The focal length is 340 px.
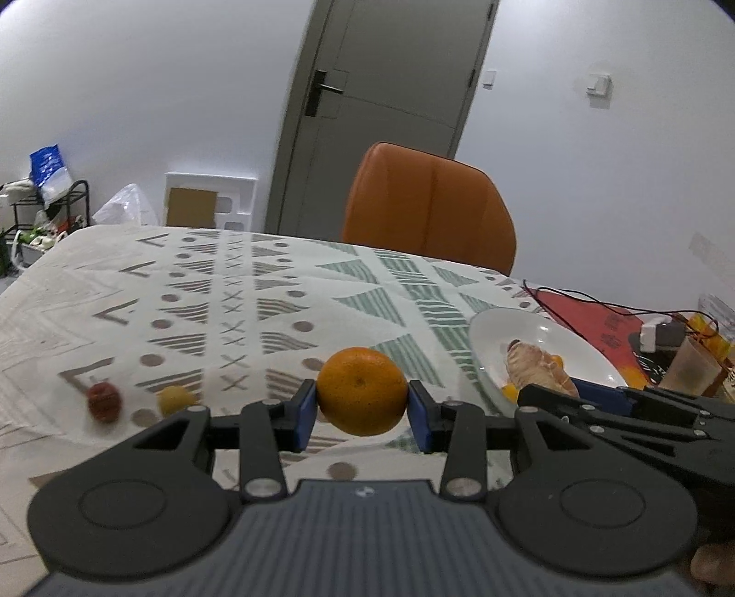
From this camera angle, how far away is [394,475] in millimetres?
196

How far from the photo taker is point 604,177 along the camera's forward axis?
80.8cm

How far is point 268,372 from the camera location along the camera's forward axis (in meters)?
0.239

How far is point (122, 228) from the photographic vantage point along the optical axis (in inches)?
15.13

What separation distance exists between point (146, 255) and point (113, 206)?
1.262 meters

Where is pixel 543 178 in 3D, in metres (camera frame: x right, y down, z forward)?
(0.662, -0.475, 1.077)

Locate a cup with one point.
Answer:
(692, 367)

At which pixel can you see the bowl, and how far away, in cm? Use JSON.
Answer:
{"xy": [500, 326], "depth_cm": 34.6}

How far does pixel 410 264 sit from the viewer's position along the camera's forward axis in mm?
503

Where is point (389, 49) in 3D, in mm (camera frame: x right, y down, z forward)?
(121, -1228, 1288)

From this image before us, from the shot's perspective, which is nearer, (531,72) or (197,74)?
(531,72)

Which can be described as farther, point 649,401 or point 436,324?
point 436,324

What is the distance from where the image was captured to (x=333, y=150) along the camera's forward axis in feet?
4.990

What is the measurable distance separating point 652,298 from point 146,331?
103.5cm

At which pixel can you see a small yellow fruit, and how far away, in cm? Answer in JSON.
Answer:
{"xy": [176, 398], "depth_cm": 17.8}

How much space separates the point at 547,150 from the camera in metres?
1.043

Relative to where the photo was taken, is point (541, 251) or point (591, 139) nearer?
point (591, 139)

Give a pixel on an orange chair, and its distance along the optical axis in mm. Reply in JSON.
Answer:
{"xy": [426, 206], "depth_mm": 785}

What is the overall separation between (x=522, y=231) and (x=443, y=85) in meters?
0.889

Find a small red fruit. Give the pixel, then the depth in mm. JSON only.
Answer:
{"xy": [104, 401], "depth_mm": 160}

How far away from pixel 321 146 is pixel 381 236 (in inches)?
40.54

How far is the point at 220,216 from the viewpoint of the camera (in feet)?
4.986
